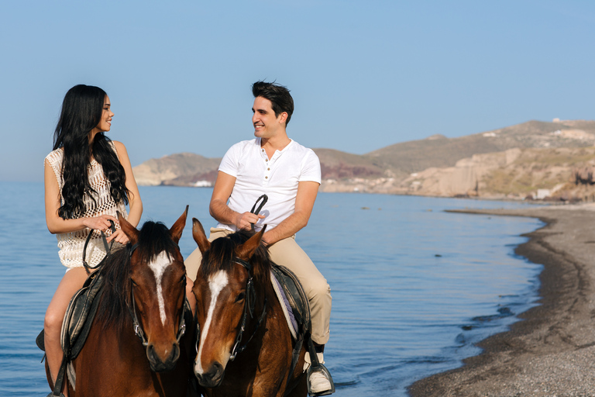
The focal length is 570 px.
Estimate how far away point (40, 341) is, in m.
5.012
